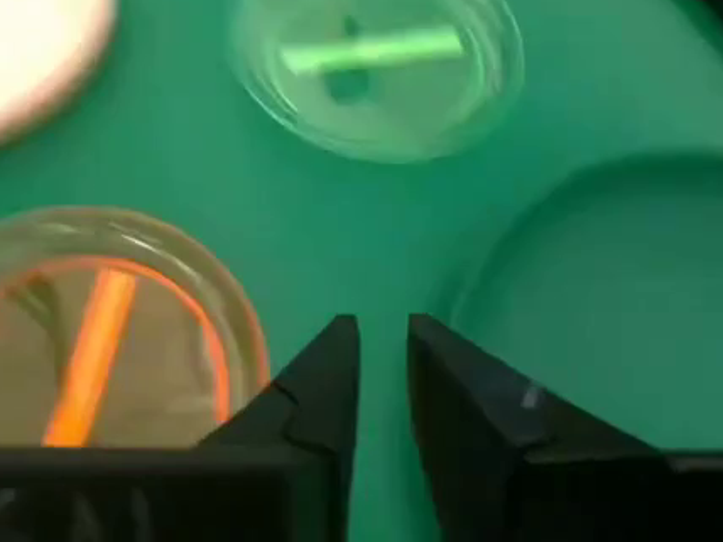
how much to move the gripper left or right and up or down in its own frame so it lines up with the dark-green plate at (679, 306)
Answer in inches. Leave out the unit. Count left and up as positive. [-6.0, -2.5]
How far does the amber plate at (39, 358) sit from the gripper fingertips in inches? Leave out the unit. 6.8
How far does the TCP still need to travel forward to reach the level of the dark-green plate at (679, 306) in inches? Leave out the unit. 5.1
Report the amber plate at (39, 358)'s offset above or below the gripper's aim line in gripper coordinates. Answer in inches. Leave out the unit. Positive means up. -2.7
